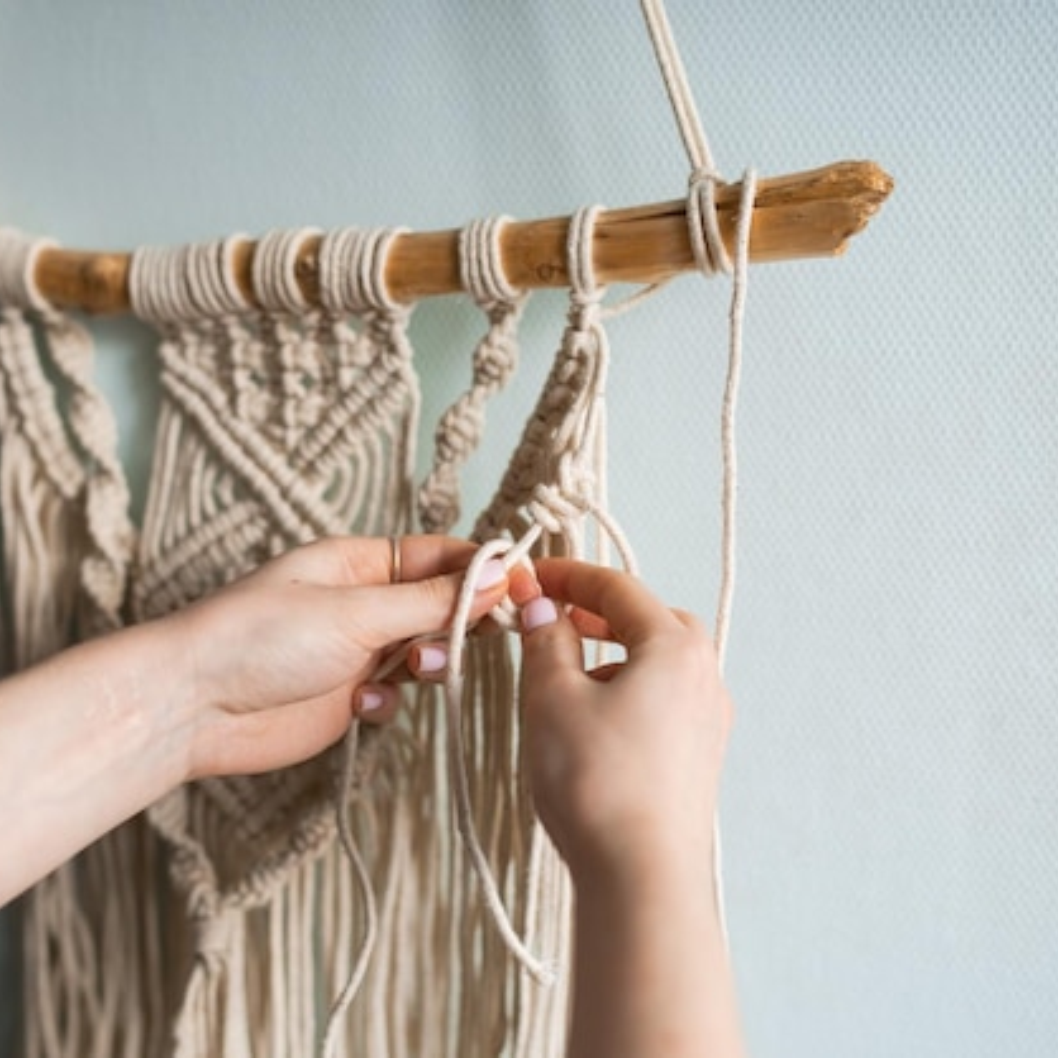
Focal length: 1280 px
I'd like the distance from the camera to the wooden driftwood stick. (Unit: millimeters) 579mm
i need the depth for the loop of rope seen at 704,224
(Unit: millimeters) 524mm
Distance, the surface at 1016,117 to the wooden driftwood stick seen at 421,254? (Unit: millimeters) 266mm
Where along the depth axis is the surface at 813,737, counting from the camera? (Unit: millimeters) 622mm
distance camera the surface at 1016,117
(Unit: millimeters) 558mm
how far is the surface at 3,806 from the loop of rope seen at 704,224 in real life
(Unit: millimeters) 375mm
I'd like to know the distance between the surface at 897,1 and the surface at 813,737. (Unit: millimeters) 339mm
